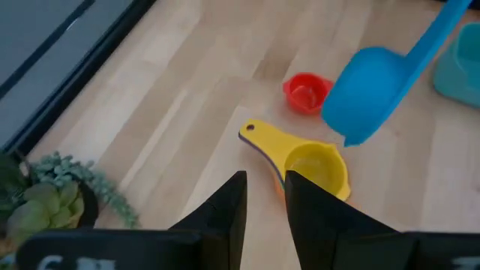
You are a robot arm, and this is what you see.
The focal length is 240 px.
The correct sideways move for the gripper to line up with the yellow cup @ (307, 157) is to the right.
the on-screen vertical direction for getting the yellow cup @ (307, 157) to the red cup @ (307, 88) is up
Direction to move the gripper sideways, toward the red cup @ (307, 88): right.
